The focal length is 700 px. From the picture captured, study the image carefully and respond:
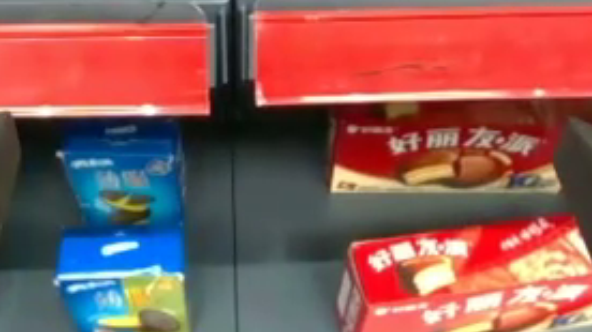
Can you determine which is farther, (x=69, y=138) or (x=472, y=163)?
(x=472, y=163)

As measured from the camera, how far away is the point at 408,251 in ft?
1.934

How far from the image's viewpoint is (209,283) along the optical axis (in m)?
0.696

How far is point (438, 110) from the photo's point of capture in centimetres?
67.1

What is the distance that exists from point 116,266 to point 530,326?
37.6cm

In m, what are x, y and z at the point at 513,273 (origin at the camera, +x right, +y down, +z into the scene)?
(0.176, 0.087, 0.586)

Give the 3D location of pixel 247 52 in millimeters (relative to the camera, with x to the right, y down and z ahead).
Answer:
(-21, -49, 300)

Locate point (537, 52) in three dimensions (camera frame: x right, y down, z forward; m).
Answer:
(0.103, -0.049, 0.311)

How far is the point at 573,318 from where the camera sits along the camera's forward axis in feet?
2.147

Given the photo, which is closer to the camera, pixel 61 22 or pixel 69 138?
pixel 61 22

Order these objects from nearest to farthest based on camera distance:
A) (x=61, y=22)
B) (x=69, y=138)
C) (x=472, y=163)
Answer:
(x=61, y=22)
(x=69, y=138)
(x=472, y=163)

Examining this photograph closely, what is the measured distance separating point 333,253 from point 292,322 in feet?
0.285

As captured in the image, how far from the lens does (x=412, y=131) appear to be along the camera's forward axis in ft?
2.283

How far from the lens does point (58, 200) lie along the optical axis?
742mm

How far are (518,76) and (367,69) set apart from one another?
6.7 centimetres

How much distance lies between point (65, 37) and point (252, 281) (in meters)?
0.451

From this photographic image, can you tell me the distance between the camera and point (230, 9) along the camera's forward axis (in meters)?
0.297

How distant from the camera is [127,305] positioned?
0.584 metres

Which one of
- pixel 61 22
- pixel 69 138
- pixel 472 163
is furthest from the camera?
pixel 472 163

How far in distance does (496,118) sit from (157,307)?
361 millimetres

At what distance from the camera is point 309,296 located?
695 millimetres

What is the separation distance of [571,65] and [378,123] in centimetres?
37.0
